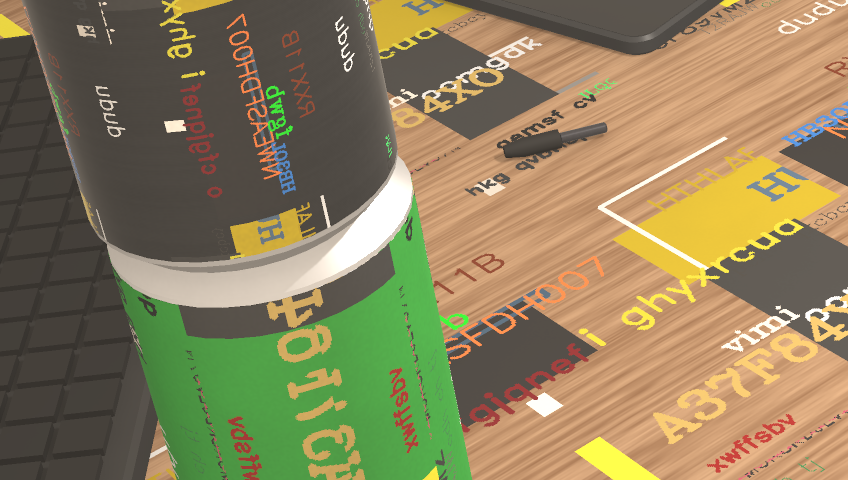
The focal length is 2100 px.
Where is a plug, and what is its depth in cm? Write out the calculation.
Location: (549, 140)
Opposite edges: (504, 152), (606, 126)
Size in pixels = √((606 - 504)² + (152 - 126)²) = 105 px
Physical size ≈ 3.9 cm
Distance from the camera = focal length · physical size / size in pixels = 2100 · 3.9 / 105 = 78.0 cm
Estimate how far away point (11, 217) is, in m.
0.77
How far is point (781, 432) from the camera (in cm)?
62.3
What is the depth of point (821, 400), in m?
0.63
